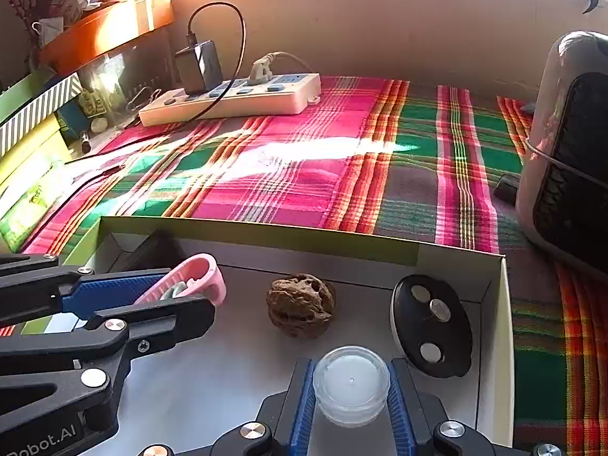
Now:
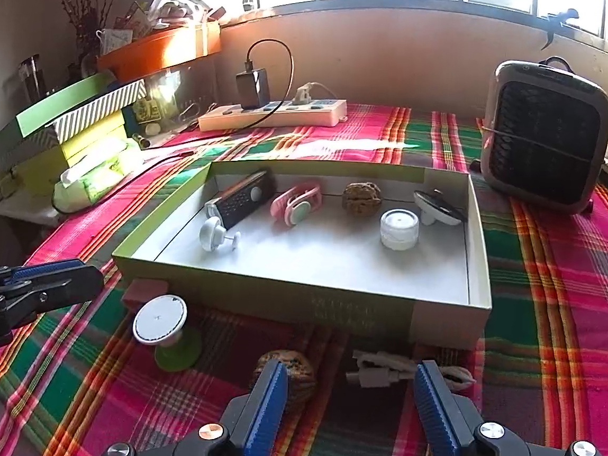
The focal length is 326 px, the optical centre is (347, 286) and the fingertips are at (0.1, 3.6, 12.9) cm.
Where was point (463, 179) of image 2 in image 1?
[486, 262]
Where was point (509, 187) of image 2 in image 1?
[561, 253]
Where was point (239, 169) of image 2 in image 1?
[136, 227]
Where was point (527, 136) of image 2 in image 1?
[604, 177]
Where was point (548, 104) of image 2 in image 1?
out of view
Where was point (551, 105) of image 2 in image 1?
out of view
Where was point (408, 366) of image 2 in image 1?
out of view
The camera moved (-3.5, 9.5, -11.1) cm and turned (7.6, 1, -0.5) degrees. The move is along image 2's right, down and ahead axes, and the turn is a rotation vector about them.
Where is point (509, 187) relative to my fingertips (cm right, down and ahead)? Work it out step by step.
Same point in image 1: (561, 253)
Lens distortion: too large to triangulate
Depth by eye ≈ 27.0 cm
Right of the camera ≈ 15.3 cm
Down from the camera ≈ -9.3 cm
Offset = (right, down, depth) − fingertips = (15.3, -9.3, 27.0) − (0.1, 3.6, 12.9) = (15.2, -12.9, 14.1) cm
Between the fingers? no
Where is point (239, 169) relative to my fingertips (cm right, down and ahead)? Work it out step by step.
Same point in image 1: (136, 227)
Lens distortion: too large to triangulate
Depth by eye ≈ 28.2 cm
Right of the camera ≈ -10.2 cm
Down from the camera ≈ -11.1 cm
Offset = (right, down, depth) − fingertips = (-10.2, -11.1, 28.2) − (0.1, 3.6, 12.9) = (-10.3, -14.7, 15.3) cm
Between the fingers? no
